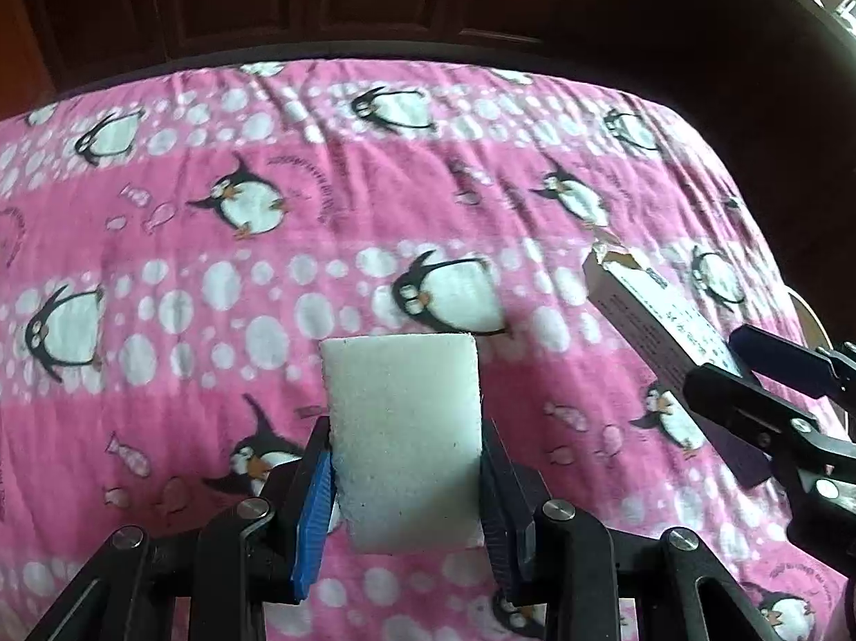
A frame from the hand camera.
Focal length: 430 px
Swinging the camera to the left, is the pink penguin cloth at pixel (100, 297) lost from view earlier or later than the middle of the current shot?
later
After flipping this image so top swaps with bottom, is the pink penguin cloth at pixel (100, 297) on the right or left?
left
